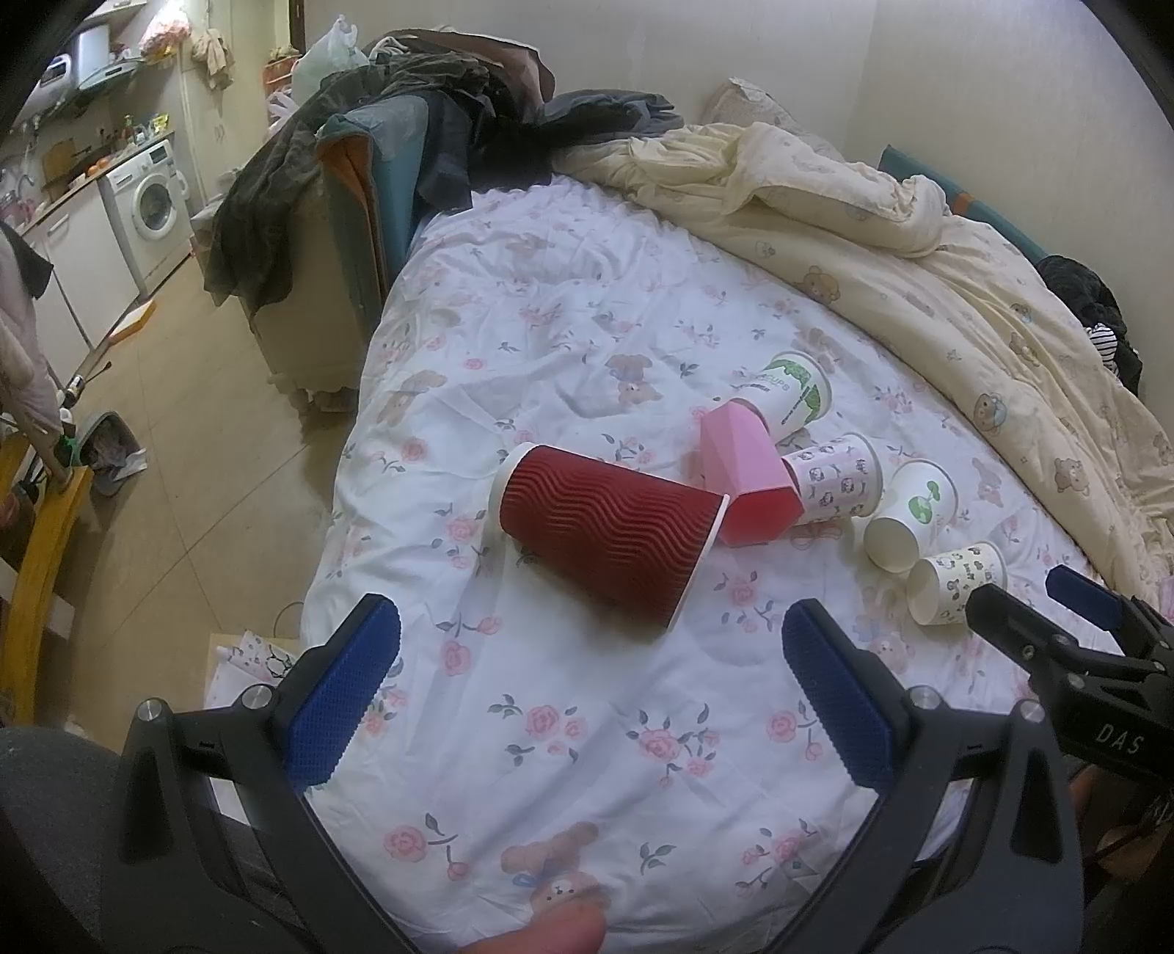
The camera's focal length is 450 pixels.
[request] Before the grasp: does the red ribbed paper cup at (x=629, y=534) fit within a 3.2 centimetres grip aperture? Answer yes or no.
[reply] No
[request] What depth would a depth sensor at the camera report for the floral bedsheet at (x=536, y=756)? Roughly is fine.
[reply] About 20 centimetres
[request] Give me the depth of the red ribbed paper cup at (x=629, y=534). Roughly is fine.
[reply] About 23 centimetres
